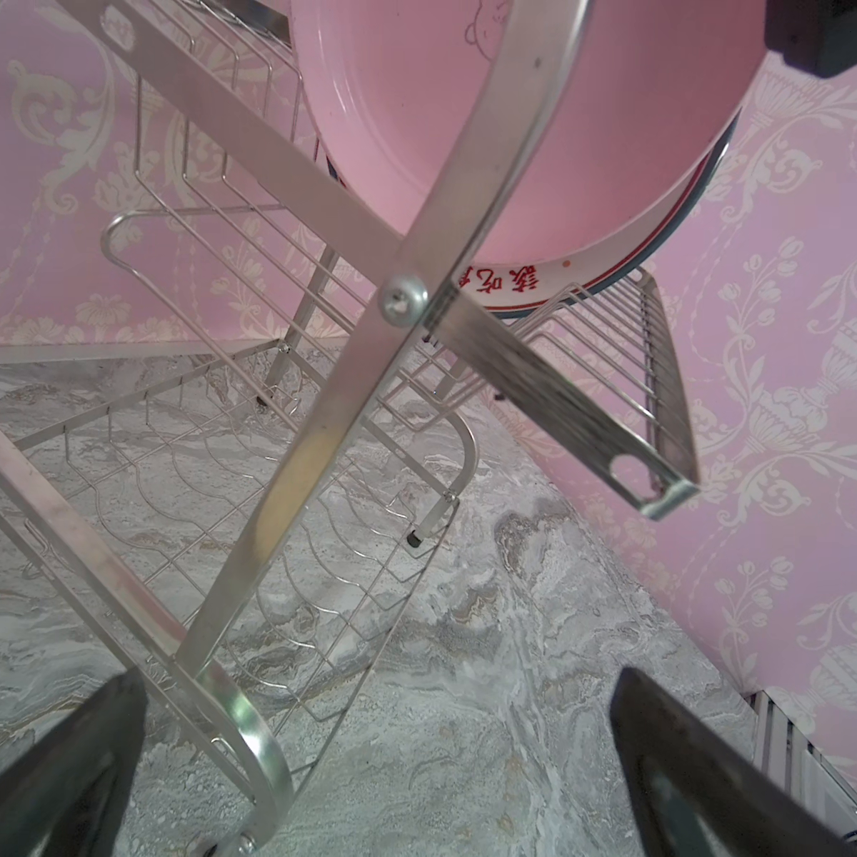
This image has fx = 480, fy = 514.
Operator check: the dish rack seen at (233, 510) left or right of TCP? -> Left, no doubt.
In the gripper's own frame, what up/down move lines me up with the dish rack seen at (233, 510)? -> The gripper should go 7.1 in down.
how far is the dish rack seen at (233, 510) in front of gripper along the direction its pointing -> About 11.8 in.
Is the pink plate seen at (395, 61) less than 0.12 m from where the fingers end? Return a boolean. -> False
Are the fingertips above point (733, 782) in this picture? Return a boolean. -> True.
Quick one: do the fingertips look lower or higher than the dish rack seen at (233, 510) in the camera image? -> In the camera image, the fingertips appear lower than the dish rack seen at (233, 510).
